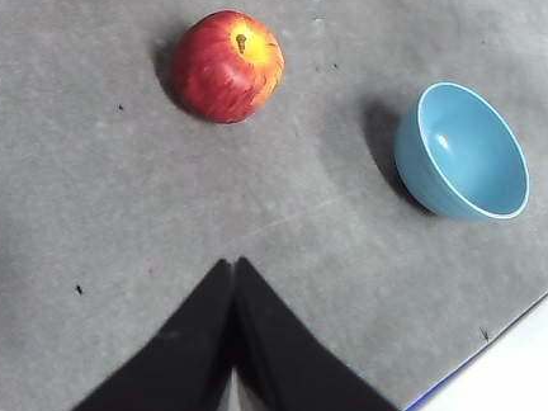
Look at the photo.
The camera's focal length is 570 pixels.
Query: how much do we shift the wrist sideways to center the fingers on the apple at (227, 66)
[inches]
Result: left by 0.2 in
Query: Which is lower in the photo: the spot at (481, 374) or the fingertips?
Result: the spot at (481, 374)
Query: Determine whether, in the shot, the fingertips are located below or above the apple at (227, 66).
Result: below
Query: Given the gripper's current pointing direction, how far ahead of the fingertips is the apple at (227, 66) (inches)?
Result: roughly 10.1 in
